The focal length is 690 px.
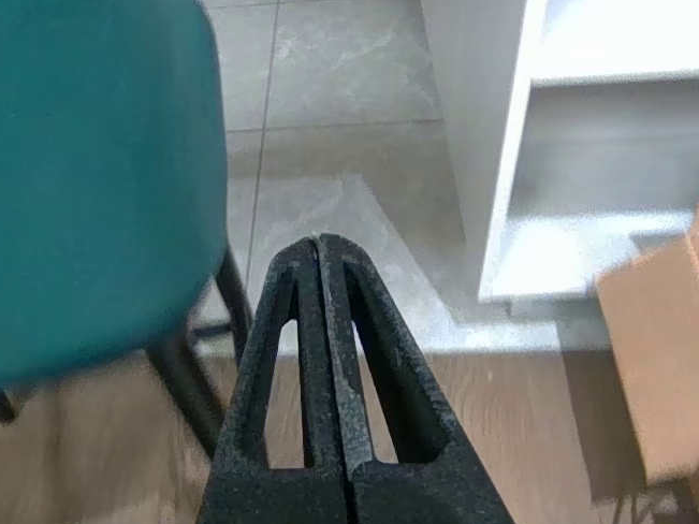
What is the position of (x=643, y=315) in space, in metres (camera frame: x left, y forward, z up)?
(-0.346, 0.871, -0.065)

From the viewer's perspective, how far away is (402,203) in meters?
1.292

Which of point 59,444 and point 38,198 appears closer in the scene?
point 38,198

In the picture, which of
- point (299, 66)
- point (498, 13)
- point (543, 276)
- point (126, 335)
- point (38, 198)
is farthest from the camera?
point (299, 66)

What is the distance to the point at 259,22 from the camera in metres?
1.798

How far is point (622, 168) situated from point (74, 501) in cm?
96.0

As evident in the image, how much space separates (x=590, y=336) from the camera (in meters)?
1.068

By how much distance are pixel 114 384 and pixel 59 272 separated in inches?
29.39

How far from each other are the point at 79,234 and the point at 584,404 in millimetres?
834

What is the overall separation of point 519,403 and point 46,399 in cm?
69.1

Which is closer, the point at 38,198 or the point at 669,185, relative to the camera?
the point at 38,198

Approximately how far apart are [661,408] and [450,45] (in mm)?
684

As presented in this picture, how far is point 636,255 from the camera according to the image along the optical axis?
101.7 cm

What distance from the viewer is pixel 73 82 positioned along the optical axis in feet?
0.848

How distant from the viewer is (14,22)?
0.747ft

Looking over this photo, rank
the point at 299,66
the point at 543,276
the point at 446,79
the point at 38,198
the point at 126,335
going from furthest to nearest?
the point at 299,66, the point at 446,79, the point at 543,276, the point at 126,335, the point at 38,198

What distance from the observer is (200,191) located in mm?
379

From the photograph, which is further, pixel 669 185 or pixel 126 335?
pixel 669 185

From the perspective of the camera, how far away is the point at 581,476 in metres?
0.912

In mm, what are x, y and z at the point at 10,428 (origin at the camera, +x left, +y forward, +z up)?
(505, 968, -249)

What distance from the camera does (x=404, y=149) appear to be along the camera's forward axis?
140.4cm

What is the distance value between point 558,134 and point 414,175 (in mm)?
270

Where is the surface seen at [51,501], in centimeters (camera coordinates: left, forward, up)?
(40.7, 89.1, -32.8)
